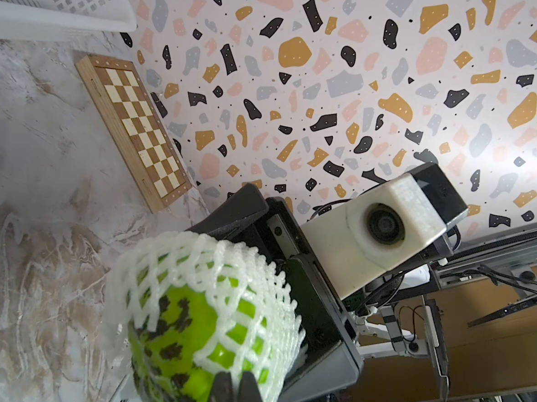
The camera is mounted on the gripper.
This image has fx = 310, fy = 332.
Is the gripper's aim off the green custard apple at column 181, row 351 by no more than 4 centimetres? Answer: yes
